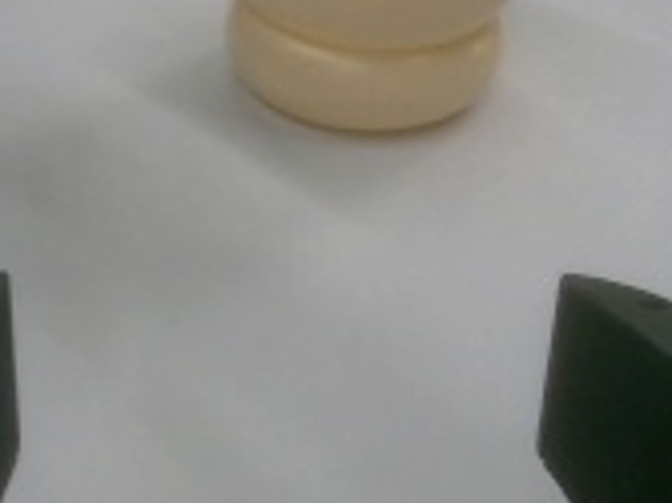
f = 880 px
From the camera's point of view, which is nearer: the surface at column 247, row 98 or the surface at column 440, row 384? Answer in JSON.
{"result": "surface at column 440, row 384"}
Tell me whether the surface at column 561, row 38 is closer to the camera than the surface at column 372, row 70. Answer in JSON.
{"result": false}
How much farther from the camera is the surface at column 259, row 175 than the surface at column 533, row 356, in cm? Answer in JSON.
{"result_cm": 4.7}
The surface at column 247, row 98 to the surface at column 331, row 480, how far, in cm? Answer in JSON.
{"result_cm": 16.7}
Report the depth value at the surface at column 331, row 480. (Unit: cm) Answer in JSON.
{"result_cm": 20.7}
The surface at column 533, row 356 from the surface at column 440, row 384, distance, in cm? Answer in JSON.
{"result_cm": 2.9}
